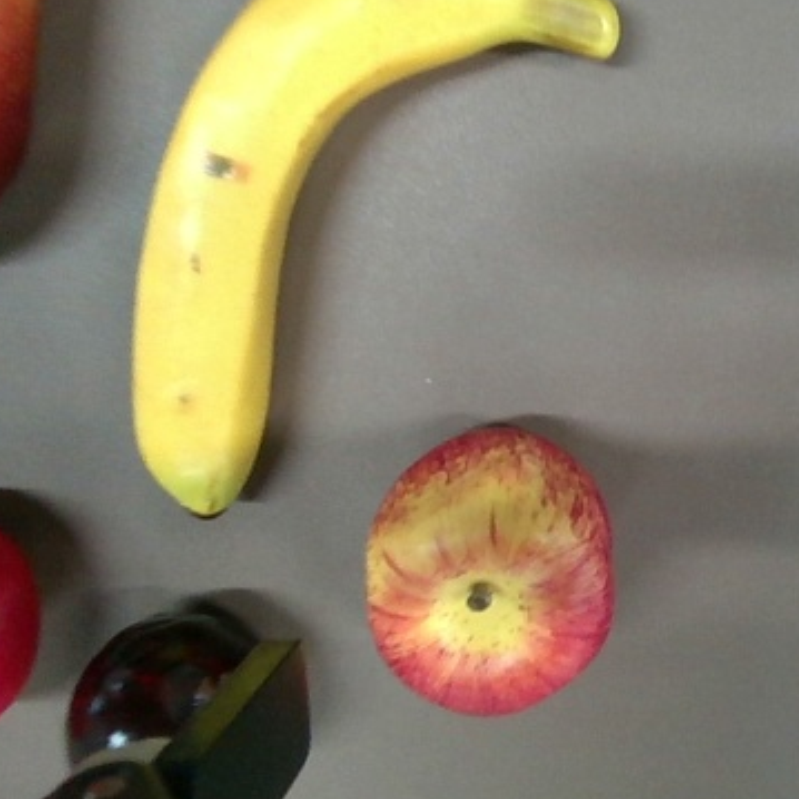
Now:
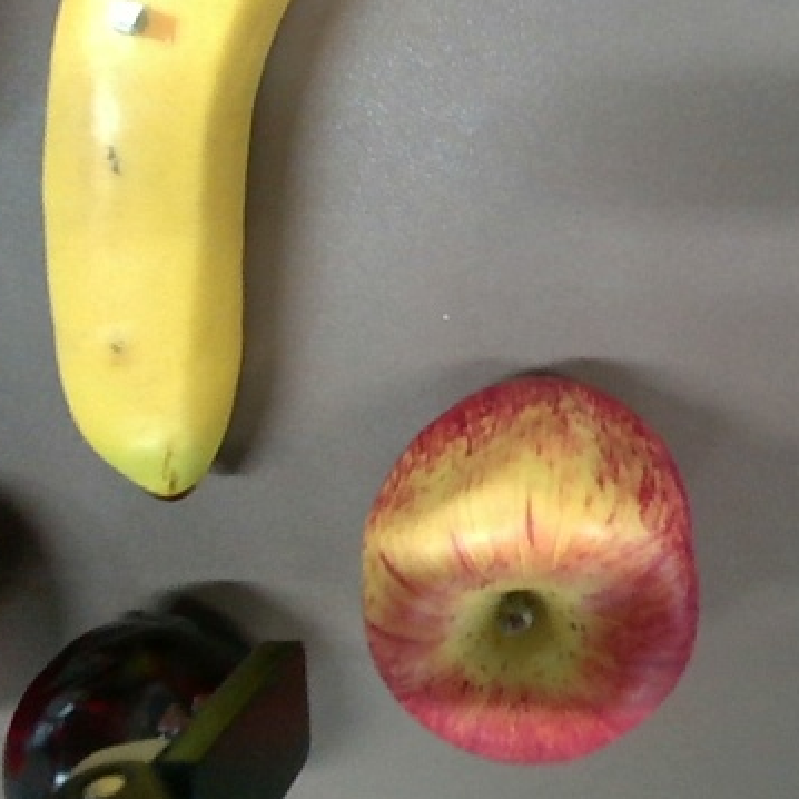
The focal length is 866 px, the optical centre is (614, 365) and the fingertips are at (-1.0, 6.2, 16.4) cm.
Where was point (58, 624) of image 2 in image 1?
[95, 626]
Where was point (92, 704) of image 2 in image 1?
[142, 678]
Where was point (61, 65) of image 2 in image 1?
[162, 196]
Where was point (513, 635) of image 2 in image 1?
[478, 615]
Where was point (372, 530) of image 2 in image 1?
[376, 537]
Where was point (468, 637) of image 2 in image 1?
[445, 616]
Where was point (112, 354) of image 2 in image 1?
[179, 404]
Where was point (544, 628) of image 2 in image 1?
[500, 609]
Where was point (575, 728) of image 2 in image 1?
[521, 684]
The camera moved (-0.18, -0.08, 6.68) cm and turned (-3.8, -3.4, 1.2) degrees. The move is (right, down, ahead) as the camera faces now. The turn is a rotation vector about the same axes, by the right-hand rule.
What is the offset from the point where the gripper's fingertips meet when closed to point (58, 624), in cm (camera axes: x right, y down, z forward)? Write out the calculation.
In image 1: (95, 626)
Lens distortion: small
Corrected for the turn = (95, 626) rotated by (3.8, 3.4, -1.2) degrees = (175, 567)
Shift in x = 175 - 58 = 117 px
Pixels from centre = 175 - 614 = -439 px
Depth = (focal length * move right - pixels from centre * move ahead) / shift = (866 * (-0.18) - (-439) * 6.68) / 117 = (-155.88 - (-2932.52)) / 117 = 2776.64 / 117 = 23.7 cm
Right of the camera ≈ -15.4 cm
Down from the camera ≈ 7.2 cm
From the fingertips = (right, down, depth) - fingertips = (-15.4, 7.2, 23.7) - (-1.0, 6.2, 16.4) = (-14.4, 1.0, 7.3) cm
Would closing now pinch that exact spot? no
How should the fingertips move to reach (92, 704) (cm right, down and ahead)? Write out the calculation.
In image 1: (142, 678)
Lens distortion: small
Corrected for the turn = (142, 678) rotated by (3.8, 3.4, -1.2) degrees = (221, 615)
Shift in x = 221 - 92 = 129 px
Pixels from centre = 221 - 614 = -393 px
Depth = (focal length * move right - pixels from centre * move ahead) / shift = (866 * (-0.18) - (-393) * 6.68) / 129 = (-155.88 - (-2625.24)) / 129 = 2469.36 / 129 = 19.1 cm
Right of the camera ≈ -11.7 cm
Down from the camera ≈ 7.6 cm
From the fingertips = (right, down, depth) - fingertips = (-11.7, 7.6, 19.1) - (-1.0, 6.2, 16.4) = (-10.7, 1.4, 2.7) cm
Would closing now pinch that exact spot? no
